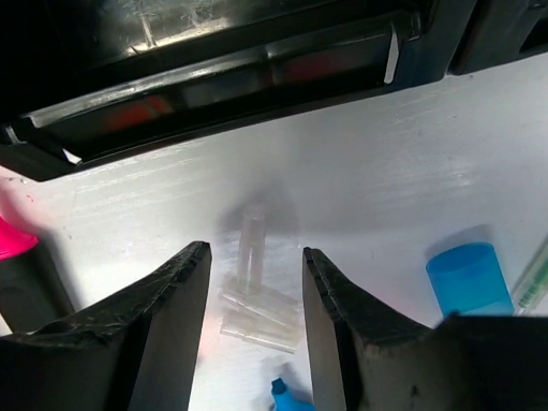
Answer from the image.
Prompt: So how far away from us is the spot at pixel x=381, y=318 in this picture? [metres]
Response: 0.083 metres

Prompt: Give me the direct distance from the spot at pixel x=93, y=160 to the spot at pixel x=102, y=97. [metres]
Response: 0.024 metres

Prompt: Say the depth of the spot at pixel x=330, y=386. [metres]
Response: 0.078 metres

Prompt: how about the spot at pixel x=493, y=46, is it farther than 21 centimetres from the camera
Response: no

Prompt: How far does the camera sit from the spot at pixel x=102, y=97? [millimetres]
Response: 102 millimetres

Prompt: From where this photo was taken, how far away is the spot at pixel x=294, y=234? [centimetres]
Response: 16.4 centimetres

